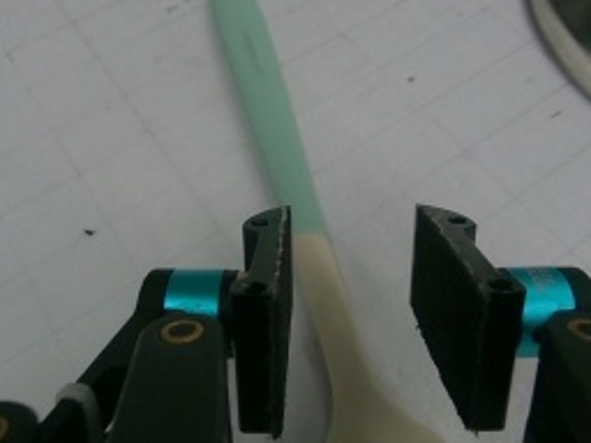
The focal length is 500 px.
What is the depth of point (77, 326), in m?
0.122
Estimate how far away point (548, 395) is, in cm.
6.4
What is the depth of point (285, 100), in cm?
15.2
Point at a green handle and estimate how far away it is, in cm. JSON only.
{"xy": [245, 40], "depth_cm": 16.2}
